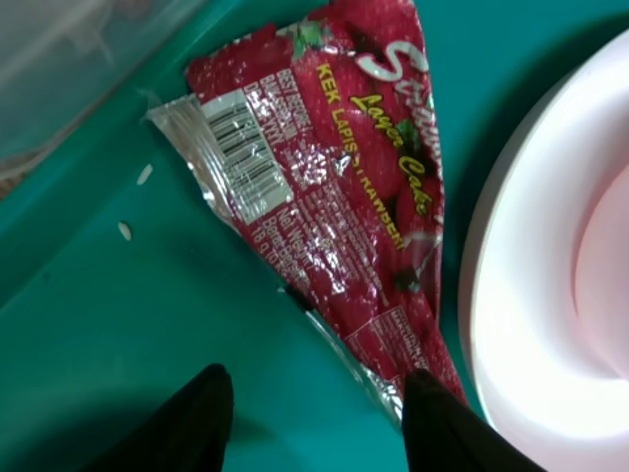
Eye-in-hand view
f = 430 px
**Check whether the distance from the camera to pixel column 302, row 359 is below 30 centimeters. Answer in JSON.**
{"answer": true}

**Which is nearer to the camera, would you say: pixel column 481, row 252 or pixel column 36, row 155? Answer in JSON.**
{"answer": "pixel column 36, row 155"}

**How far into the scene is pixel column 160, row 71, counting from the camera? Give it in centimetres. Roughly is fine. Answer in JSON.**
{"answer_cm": 11}

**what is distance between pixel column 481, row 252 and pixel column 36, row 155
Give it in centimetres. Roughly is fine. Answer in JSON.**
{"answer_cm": 13}

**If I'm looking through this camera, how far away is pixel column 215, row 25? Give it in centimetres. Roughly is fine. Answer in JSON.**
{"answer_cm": 11}

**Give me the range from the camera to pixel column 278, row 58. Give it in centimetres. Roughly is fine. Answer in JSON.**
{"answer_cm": 10}

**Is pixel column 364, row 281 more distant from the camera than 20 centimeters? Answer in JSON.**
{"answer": false}

